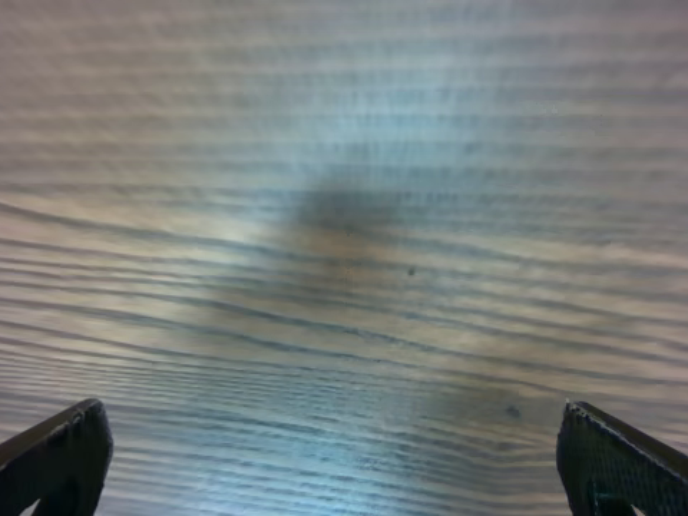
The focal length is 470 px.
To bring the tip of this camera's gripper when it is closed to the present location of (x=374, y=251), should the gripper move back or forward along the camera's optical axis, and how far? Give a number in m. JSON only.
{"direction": "forward", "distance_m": 0.065}

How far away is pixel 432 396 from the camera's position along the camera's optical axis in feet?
0.537

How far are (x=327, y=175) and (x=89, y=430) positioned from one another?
0.337 feet

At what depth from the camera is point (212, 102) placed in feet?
0.511

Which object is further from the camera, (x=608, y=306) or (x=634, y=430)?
(x=608, y=306)

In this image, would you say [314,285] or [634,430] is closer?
[634,430]

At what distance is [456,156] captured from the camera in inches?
6.16

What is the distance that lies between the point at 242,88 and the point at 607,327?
0.148 meters

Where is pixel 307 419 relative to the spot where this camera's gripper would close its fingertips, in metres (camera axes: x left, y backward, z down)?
(0.010, -0.070, 0.023)

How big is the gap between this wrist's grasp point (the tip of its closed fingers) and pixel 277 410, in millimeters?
76

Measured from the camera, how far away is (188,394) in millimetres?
164

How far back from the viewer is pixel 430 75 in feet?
0.506

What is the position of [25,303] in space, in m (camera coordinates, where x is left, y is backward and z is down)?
(0.114, -0.162, 0.016)

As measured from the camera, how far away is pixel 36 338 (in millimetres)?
163

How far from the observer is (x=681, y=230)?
0.517 ft

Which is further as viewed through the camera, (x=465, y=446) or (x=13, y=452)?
(x=465, y=446)

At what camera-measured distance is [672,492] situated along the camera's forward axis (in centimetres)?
6.6

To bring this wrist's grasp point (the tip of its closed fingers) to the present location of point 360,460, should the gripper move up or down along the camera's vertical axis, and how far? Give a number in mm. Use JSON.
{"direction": "down", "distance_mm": 38}

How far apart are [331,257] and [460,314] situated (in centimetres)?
4.9

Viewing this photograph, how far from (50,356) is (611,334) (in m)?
0.198

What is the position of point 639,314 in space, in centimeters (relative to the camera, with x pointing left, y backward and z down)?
(-10.1, -16.0, 1.9)

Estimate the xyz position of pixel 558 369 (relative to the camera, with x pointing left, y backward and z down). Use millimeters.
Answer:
(-74, -162, 38)

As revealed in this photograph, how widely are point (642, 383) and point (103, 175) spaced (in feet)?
0.656

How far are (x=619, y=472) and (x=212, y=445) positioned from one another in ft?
0.435

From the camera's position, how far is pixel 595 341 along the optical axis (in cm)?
16.1
